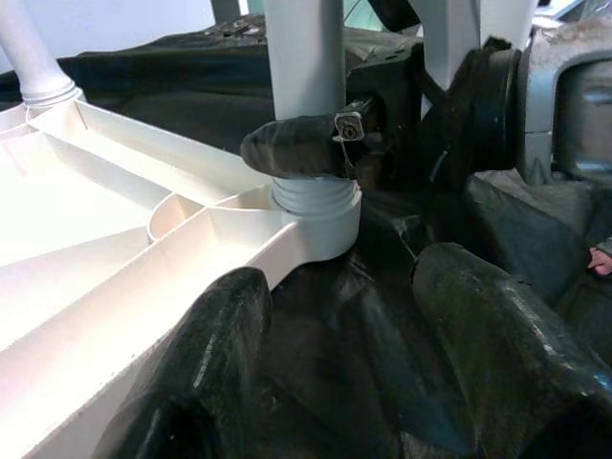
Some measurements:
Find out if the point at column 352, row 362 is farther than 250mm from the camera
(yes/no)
no
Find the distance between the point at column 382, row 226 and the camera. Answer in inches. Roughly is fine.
about 9in
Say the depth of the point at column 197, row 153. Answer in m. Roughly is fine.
about 0.27m
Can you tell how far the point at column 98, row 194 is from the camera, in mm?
about 280mm
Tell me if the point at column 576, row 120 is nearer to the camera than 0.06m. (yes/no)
no
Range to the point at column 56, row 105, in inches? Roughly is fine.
about 13in
